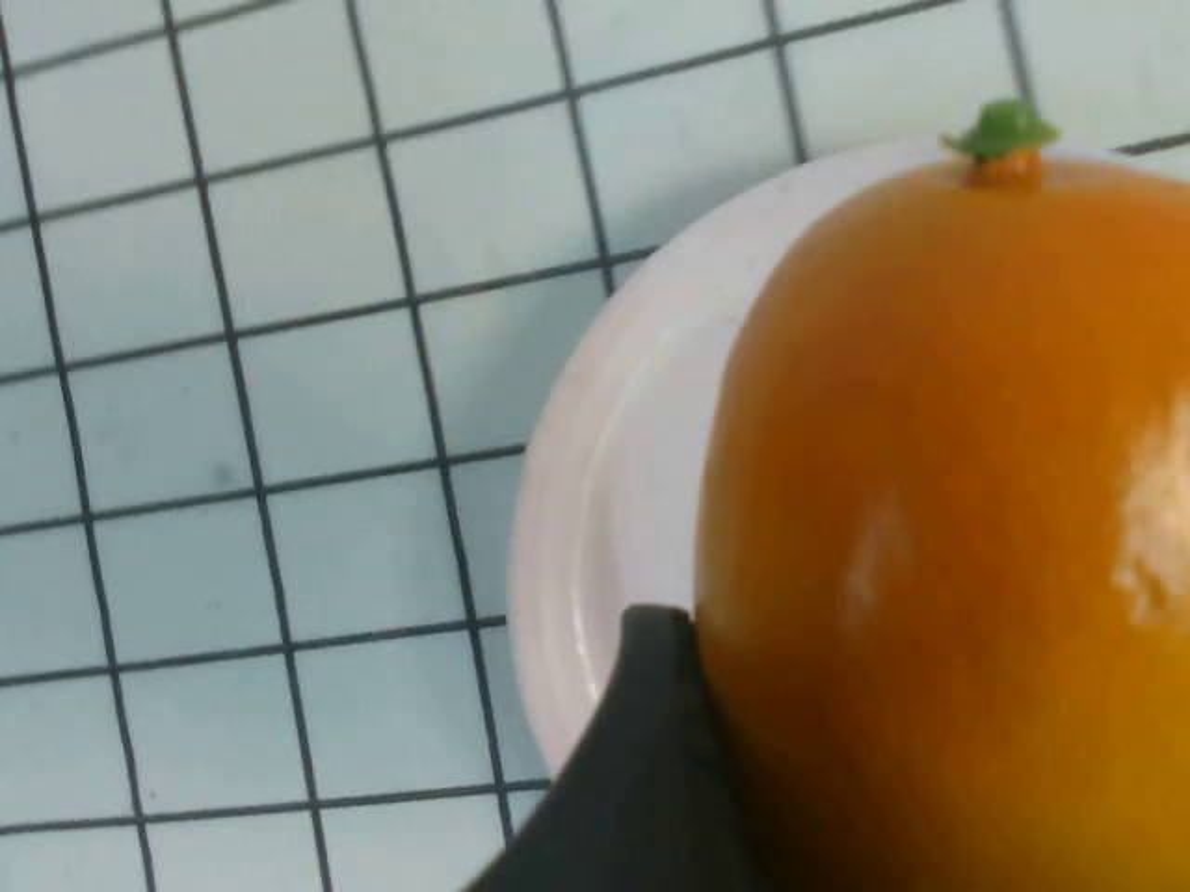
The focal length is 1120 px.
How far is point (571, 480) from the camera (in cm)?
25.3
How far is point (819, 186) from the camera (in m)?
0.233
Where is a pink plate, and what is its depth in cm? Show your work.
Position in the image: (595, 467)
Edge pixels: (517, 676), (821, 159)
Span in the image = sqrt((821 - 517)**2 + (676 - 159)**2) = 600 px
Real span ~ 12.7 cm
Depth = focal length * real span / span in the image = 1120 * 12.7 / 600 = 23.7 cm
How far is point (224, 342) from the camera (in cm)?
28.4
